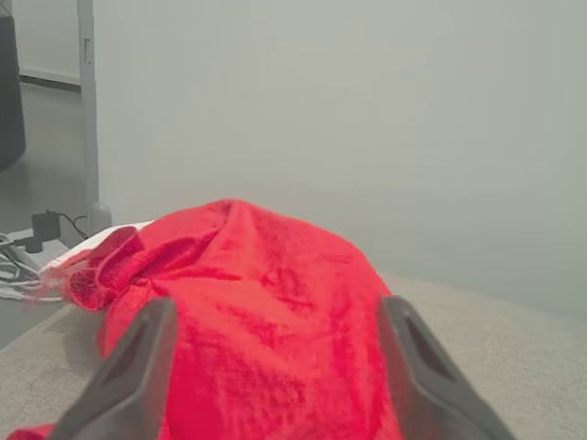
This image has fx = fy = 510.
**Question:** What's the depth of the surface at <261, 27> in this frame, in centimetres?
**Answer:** 68cm

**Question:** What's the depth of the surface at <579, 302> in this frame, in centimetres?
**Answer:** 70cm

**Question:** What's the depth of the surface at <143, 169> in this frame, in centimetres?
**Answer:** 80cm

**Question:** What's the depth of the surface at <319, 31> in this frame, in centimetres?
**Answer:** 66cm

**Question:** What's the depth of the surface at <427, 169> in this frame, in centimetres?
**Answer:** 69cm

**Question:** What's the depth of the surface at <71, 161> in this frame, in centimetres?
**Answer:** 181cm

